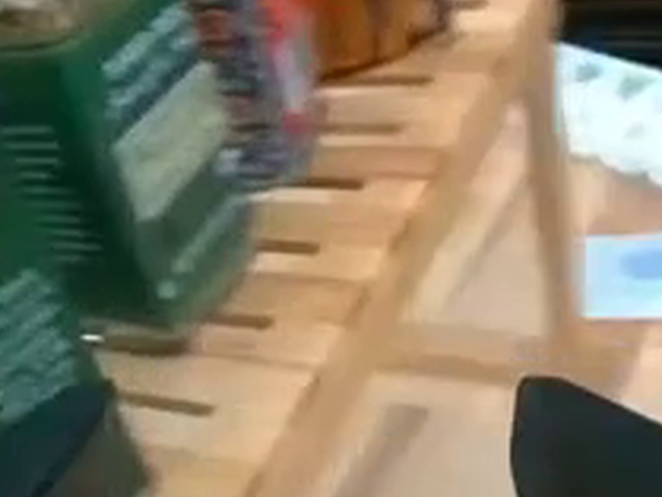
From this vantage point, how far off is the point at (96, 314)?
0.219 m or so.
Let me know the depth of the point at (273, 447).
0.199 m.
Measure the point at (533, 178) to the point at (96, 314), straight line.
About 0.218 m.
For this image, determine the depth of the point at (571, 324).
That's 0.429 m.
Relative to the camera, is the point at (533, 178) farther off than the point at (631, 83)? Reply YES or NO.
NO
Not the pixel distance, the real one: how far is the point at (631, 83) from the point at (270, 476)?
About 0.462 m.
dist the point at (571, 324) to the point at (273, 447)?
My estimate is 0.254 m.
